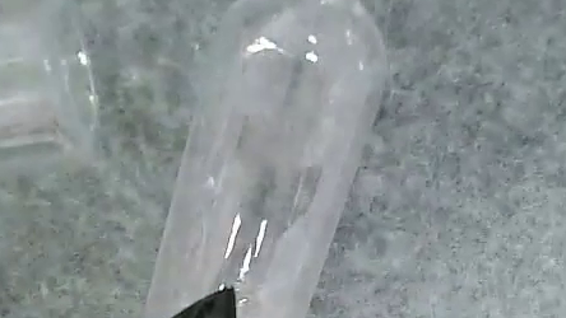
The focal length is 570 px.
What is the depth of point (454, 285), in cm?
19.0
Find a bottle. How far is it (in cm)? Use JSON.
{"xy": [296, 65], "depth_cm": 15.9}
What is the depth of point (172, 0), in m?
0.149
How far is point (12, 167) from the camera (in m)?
0.156
